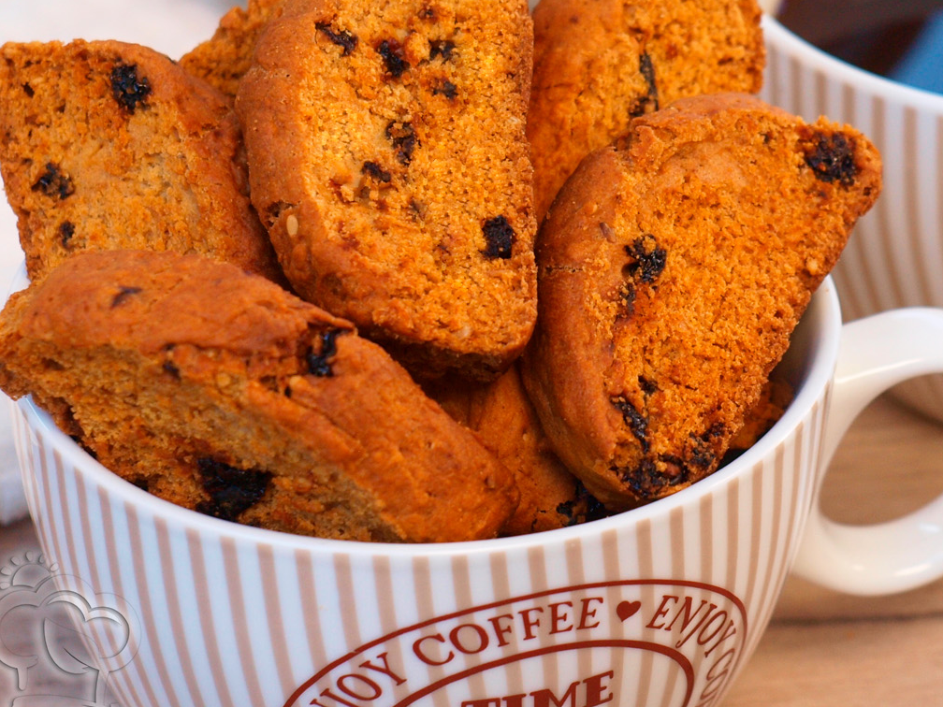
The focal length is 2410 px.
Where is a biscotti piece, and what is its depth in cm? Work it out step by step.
Location: (243, 403)
Edges: (6, 309), (513, 506)
Apparent size = sqrt((513 - 6)^2 + (506 - 309)^2) = 544 px
Actual size ≈ 6.5 cm
Distance = focal length * actual size / apparent size = 2410 * 6.5 / 544 = 28.8 cm
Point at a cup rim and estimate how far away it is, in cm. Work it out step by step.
Location: (490, 545)
Edges: (29, 485), (819, 401)
Apparent size = sqrt((819 - 29)^2 + (485 - 401)^2) = 794 px
Actual size ≈ 9.7 cm
Distance = focal length * actual size / apparent size = 2410 * 9.7 / 794 = 29.4 cm
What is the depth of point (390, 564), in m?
0.29
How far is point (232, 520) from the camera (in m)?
0.30
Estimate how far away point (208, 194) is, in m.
0.31
